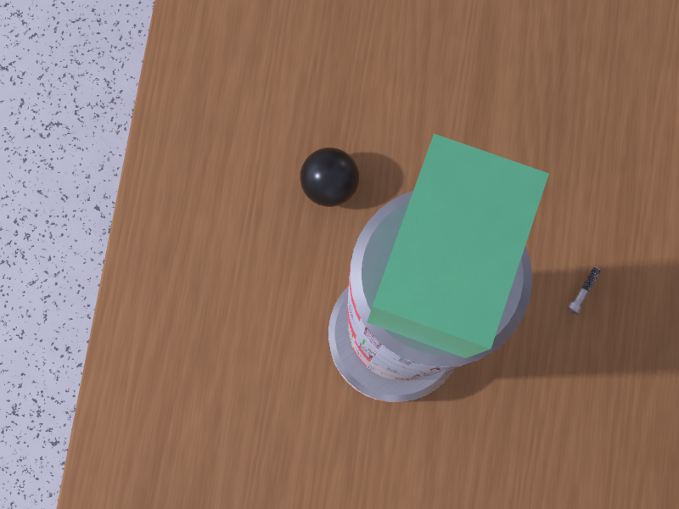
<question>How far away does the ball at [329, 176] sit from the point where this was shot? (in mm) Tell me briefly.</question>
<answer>It's roughly 576 mm from the lens.</answer>
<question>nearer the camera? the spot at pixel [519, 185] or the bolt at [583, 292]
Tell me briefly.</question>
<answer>The spot at pixel [519, 185] is nearer.</answer>
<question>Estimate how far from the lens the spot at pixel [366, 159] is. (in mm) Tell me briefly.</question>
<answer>618 mm or so.</answer>
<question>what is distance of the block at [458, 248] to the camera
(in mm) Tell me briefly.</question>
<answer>I'd estimate 270 mm.</answer>
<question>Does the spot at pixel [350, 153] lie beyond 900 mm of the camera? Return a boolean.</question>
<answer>false</answer>
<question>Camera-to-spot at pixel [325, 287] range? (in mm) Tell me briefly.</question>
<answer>It's 604 mm away.</answer>
